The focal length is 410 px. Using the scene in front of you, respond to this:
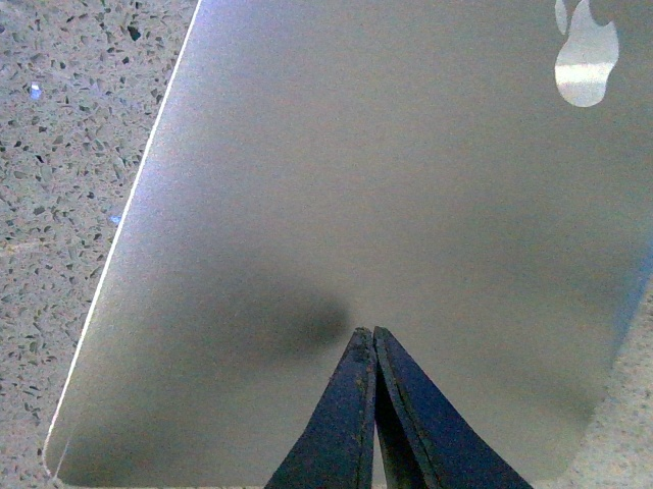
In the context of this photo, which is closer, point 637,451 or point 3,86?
point 3,86

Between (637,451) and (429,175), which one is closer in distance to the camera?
(429,175)

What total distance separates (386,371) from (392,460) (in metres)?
0.018

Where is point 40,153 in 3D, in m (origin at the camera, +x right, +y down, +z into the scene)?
(-0.076, -0.026, 0.107)

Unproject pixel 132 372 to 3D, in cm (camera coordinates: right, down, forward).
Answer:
(-5.2, 3.3, 10.7)

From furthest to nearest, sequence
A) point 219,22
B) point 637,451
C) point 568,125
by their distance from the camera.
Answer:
1. point 637,451
2. point 568,125
3. point 219,22

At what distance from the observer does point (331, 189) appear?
0.107 meters

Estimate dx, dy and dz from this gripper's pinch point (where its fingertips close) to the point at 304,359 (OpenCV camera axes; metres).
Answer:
(-0.014, 0.008, 0.011)

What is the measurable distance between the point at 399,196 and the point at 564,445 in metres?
0.166

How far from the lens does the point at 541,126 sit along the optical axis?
13.8cm

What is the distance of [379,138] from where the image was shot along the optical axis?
11.1 cm

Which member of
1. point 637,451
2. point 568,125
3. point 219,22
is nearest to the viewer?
point 219,22

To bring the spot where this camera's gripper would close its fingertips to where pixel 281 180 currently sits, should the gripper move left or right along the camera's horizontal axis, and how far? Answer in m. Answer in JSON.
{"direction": "left", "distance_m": 0.019}

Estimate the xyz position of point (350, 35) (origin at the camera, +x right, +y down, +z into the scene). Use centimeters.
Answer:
(0.6, -5.4, 10.2)

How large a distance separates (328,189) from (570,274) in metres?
0.115

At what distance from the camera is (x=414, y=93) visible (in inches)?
4.43

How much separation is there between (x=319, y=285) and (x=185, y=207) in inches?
1.58

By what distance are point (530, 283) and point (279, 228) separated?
0.101 metres

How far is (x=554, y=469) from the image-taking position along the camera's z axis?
197 mm

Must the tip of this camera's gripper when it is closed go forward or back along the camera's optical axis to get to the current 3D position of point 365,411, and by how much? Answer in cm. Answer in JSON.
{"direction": "back", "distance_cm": 3.0}

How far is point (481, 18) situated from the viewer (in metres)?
0.119

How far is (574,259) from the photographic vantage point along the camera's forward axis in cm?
16.1

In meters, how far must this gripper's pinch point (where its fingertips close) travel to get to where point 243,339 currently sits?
0.030

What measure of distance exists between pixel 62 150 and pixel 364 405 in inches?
4.00

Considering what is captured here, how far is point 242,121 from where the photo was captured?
0.100 meters

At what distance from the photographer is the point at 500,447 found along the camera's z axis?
6.91 inches

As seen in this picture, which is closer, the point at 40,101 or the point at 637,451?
the point at 40,101
